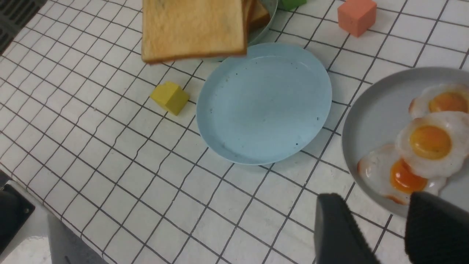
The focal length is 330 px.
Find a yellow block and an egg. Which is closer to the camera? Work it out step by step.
Yellow block: pixel (168, 94), depth ≈ 48.3 cm
Egg: pixel (443, 97), depth ≈ 37.7 cm
Comparison: 37.7 < 48.3
Closer to the camera: egg
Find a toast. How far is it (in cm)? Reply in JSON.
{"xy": [192, 28], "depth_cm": 34.4}
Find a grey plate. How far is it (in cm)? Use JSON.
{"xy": [378, 116], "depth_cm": 40.2}
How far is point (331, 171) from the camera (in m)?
0.40
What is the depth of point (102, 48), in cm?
63.7
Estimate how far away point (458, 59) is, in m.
0.40
